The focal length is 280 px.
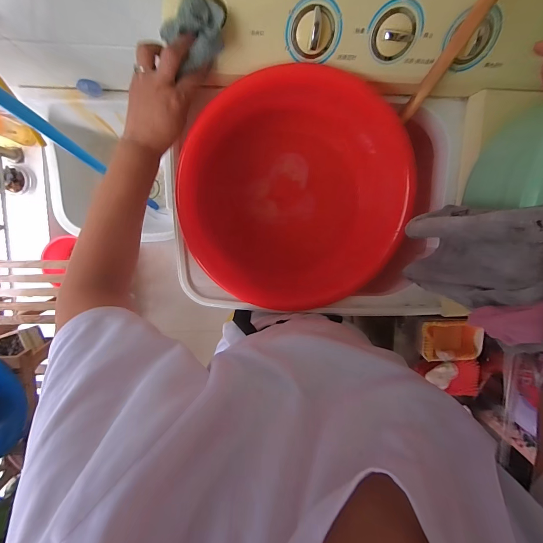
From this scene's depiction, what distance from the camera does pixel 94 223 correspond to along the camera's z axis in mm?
331

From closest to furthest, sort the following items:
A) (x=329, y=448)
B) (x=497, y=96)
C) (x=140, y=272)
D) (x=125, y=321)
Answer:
(x=329, y=448), (x=125, y=321), (x=497, y=96), (x=140, y=272)

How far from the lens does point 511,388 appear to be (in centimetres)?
56.1

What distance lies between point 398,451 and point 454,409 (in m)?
0.091

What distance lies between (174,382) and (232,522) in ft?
0.300

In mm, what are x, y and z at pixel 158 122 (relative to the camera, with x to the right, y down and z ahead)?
(-148, -197, 349)

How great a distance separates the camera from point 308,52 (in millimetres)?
364

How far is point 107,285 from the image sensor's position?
33.5 centimetres

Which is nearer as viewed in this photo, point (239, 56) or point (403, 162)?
point (239, 56)

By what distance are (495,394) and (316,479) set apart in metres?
0.642

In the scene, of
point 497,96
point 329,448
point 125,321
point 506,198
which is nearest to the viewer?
point 329,448

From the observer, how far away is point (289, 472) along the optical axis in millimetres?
197

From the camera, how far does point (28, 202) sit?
95.8 centimetres

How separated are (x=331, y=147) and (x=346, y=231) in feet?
0.509

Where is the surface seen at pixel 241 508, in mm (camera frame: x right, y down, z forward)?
(-18, 139, 174)

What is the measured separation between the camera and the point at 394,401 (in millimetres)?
278

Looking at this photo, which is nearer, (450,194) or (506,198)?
(506,198)

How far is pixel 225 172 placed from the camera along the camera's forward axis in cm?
48.6

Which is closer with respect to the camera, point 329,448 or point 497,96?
point 329,448

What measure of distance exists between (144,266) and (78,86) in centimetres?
71.8

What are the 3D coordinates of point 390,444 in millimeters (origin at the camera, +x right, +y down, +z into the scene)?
(95, 137, 237)

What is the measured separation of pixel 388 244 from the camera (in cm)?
48.6

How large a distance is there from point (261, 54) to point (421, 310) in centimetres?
50.9
